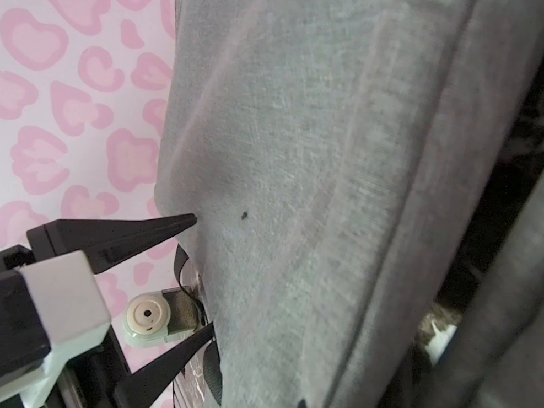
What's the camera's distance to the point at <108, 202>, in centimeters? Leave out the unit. 61.8
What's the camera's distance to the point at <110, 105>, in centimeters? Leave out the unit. 59.6
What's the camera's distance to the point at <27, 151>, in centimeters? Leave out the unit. 56.6
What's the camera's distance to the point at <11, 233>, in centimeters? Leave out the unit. 57.5
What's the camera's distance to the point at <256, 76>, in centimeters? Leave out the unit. 14.4
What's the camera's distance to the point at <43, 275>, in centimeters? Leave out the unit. 16.6
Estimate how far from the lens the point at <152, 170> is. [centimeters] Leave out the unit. 63.8
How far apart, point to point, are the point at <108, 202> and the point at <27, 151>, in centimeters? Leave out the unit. 11.7
